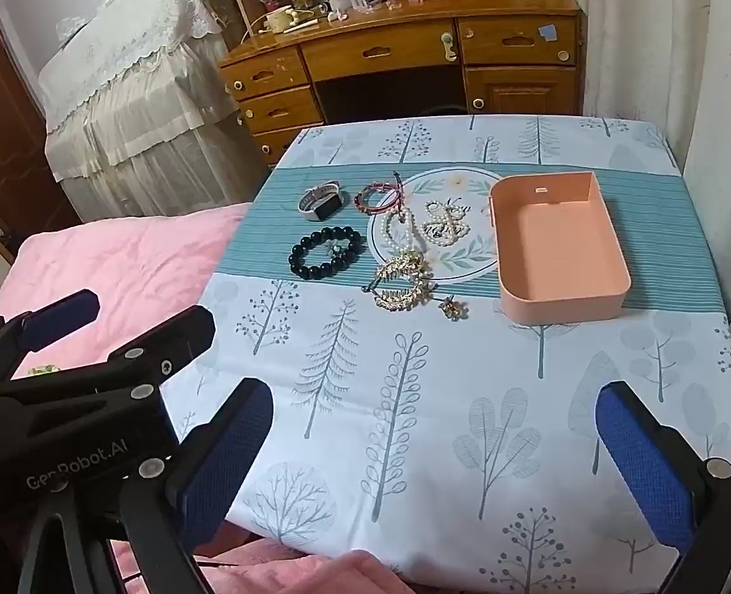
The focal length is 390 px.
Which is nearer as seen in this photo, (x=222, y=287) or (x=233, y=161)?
(x=222, y=287)

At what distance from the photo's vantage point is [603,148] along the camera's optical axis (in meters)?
0.476

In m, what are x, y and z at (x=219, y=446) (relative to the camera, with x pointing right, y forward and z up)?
(-0.036, 0.085, -0.036)

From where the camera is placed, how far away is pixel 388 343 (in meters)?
0.407

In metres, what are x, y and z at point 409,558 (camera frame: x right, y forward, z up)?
(0.028, 0.282, -0.225)

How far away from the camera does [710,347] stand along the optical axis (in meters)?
0.283

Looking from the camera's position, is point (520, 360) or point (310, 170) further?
point (310, 170)

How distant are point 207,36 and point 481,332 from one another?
1.485 m

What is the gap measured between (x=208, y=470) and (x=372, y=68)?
1.226 meters

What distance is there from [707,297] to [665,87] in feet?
1.361

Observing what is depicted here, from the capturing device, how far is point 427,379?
0.371 m

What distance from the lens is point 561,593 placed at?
0.222m

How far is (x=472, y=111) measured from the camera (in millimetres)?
1088

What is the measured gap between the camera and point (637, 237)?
0.381 metres

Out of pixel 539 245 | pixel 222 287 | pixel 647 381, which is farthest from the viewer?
pixel 222 287

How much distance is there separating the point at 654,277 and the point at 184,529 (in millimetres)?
458

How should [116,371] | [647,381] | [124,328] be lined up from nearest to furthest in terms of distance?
1. [116,371]
2. [647,381]
3. [124,328]

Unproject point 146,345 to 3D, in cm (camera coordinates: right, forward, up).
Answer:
(-7.5, 11.7, -1.7)

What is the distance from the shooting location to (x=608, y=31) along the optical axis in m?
0.526

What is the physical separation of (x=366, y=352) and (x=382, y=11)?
1.088m

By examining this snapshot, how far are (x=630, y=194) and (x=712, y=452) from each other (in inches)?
13.48

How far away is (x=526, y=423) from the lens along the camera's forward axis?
317 mm

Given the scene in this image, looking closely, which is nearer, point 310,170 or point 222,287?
point 222,287
